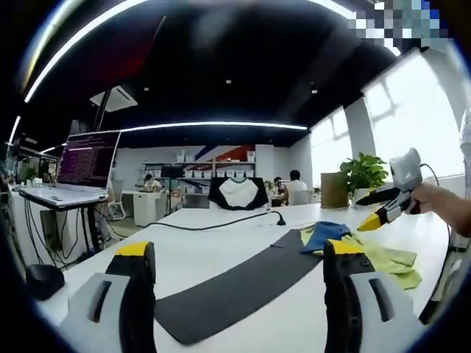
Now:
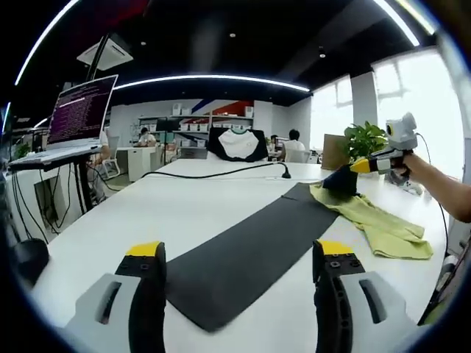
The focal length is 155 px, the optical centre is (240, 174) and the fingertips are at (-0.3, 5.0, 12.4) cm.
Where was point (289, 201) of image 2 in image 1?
[278, 249]
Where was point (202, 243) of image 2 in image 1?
[192, 286]
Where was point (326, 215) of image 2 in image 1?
[310, 260]
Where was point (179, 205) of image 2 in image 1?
[178, 255]
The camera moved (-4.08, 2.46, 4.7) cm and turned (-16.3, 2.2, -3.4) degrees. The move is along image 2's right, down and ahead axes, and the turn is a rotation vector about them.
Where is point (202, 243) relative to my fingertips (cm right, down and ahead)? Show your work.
Match in image 1: (192, 286)
Lens distortion: too large to triangulate
Depth by eye ≈ 17.6 cm
Right of the camera ≈ -4.8 cm
Down from the camera ≈ 8.5 cm
Offset = (right, down, depth) - fingertips = (-4.8, 8.5, 17.6) - (-0.3, 5.0, 12.4) = (-4.5, 3.5, 5.2) cm
Between the fingers? no
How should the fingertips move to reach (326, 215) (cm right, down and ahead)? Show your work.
Match in image 1: (310, 260)
Lens distortion: large, but it mostly cancels out here
With the camera's turn undone = (310, 260) rotated by (16.3, -2.2, 3.4) degrees = (293, 211)
Shift in x = 293 - 326 = -33 px
Pixels from centre = 293 - 240 = 53 px
Depth = (focal length × move right - pixels from centre × move ahead) / shift = (155 × (-4.08) - 53 × 4.7) / (-33) = (-632.4 - 249.1) / (-33) = -881.5 / (-33) = 26.7 cm
Right of the camera ≈ 17.0 cm
Down from the camera ≈ 8.0 cm
Offset = (right, down, depth) - fingertips = (17.0, 8.0, 26.7) - (-0.3, 5.0, 12.4) = (17.3, 3.0, 14.3) cm
Between the fingers? no
